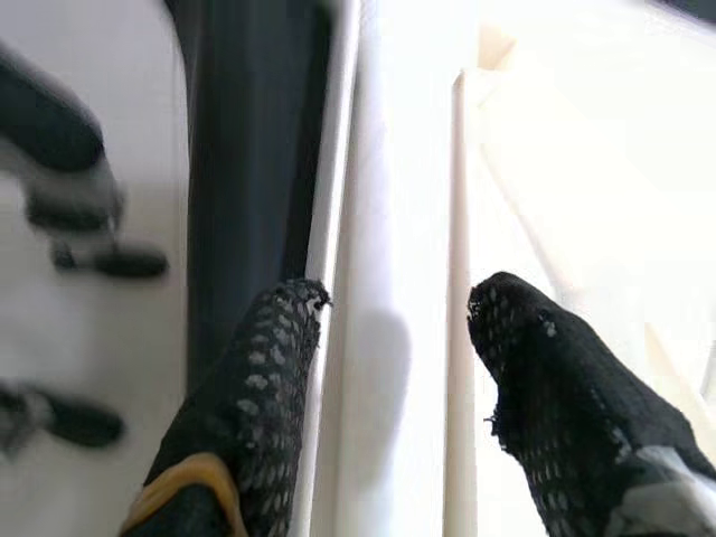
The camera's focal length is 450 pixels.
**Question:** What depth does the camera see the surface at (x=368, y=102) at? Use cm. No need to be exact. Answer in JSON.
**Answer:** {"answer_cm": 15}

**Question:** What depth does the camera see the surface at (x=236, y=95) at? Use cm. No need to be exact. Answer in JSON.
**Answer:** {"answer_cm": 17}

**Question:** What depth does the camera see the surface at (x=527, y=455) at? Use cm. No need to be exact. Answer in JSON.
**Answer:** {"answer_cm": 8}

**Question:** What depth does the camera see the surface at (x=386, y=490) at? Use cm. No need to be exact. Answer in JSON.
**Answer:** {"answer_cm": 11}

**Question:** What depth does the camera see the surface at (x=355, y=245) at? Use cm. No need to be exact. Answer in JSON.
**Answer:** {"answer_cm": 13}

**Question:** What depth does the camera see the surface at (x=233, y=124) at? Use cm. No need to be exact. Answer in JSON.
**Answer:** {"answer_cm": 17}

